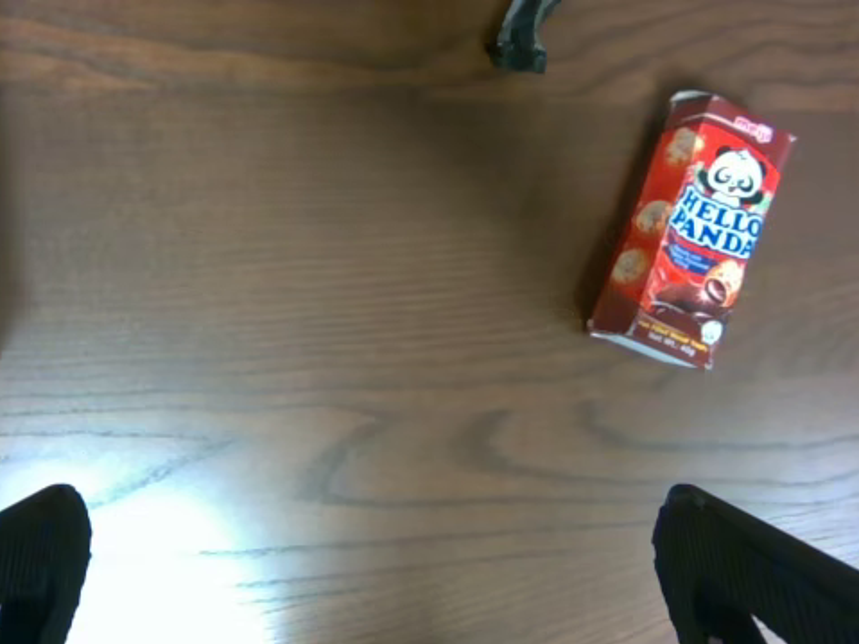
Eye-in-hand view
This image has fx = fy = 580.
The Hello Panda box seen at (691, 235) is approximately 7 cm in width.
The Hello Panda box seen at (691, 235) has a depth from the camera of 32 cm.
